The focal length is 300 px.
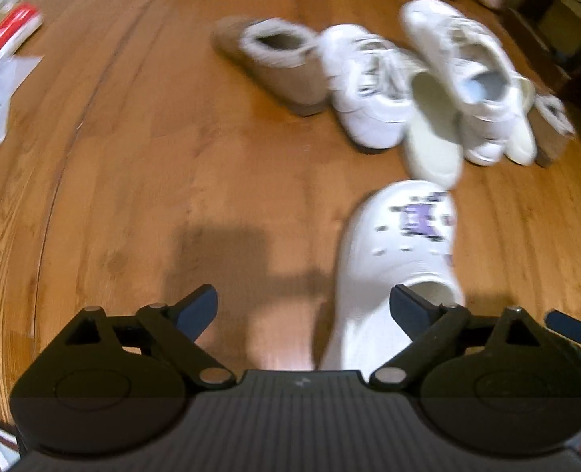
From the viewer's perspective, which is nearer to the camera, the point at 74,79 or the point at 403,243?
the point at 403,243

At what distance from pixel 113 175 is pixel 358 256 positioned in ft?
1.070

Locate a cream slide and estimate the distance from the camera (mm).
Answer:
[434, 140], 370 mm

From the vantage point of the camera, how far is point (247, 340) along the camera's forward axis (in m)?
0.301

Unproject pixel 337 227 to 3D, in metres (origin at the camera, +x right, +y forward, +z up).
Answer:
(0.056, 0.349, 0.010)

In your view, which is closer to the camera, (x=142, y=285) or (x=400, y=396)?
(x=400, y=396)

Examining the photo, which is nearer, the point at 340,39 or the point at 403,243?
the point at 403,243

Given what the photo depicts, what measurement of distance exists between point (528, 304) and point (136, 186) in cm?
58.4

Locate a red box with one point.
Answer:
[10, 24]

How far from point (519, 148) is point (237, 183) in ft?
1.556

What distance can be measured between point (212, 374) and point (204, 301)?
0.064 m

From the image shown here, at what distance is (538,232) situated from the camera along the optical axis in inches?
14.84

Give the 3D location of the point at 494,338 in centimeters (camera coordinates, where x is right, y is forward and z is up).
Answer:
(5.8, 6.7, -3.0)

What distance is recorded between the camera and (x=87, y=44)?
1.399ft

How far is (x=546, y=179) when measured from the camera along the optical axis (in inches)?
16.39

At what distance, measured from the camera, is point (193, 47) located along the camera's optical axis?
0.431 metres

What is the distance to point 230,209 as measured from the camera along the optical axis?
345 mm

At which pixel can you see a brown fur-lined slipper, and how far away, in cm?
(282,68), 31.6 cm

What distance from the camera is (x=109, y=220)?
0.326 metres

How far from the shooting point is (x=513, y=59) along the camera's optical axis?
1.809 ft
